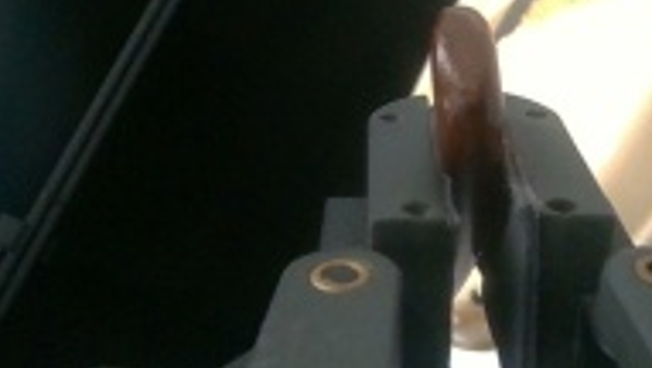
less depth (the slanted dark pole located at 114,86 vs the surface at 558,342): the surface at 558,342
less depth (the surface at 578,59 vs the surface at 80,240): the surface at 578,59
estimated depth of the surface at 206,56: 4.3 feet
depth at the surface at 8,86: 3.9 feet
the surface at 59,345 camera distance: 3.9 feet
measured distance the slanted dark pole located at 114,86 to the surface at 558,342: 4.0 feet
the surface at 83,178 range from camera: 4.0 feet
